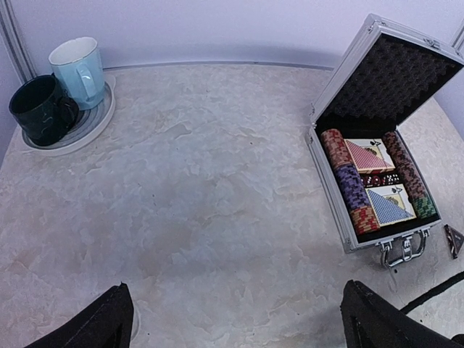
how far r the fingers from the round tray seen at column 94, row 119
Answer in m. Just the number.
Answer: 0.396
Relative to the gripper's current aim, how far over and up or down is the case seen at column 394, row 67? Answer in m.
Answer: right: 0.227 / up: 0.096
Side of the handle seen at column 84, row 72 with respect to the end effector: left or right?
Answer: left
